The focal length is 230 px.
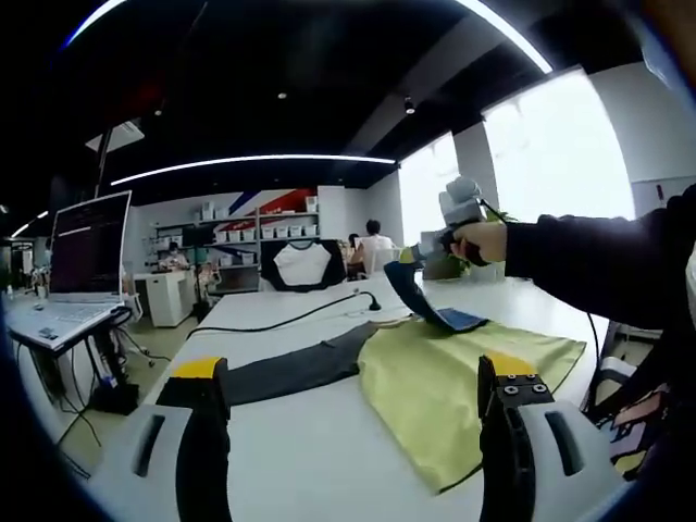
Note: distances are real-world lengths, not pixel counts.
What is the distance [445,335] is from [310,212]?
203.34 inches

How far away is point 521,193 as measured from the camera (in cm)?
209.0

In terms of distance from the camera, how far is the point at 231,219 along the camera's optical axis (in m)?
4.738

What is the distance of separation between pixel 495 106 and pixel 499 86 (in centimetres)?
31.3

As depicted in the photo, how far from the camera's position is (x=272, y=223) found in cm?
503.8

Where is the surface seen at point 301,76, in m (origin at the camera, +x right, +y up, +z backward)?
(-0.641, 2.141, -2.006)

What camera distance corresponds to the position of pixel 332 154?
384.8cm

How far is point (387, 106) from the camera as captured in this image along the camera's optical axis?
253.2 cm

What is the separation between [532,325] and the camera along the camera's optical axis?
0.383m

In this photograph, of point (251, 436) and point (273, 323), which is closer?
point (251, 436)

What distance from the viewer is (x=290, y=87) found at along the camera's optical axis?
218.2 cm

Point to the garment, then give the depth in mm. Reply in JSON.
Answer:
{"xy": [462, 375], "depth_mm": 269}

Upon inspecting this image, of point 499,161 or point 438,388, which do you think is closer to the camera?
point 438,388

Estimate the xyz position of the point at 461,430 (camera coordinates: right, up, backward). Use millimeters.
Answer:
(109, -177, -167)

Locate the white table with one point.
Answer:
(315, 457)

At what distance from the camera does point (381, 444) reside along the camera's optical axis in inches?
6.80

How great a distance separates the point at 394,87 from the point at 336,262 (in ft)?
7.362

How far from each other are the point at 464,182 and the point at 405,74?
244.1 cm

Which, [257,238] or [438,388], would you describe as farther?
[257,238]
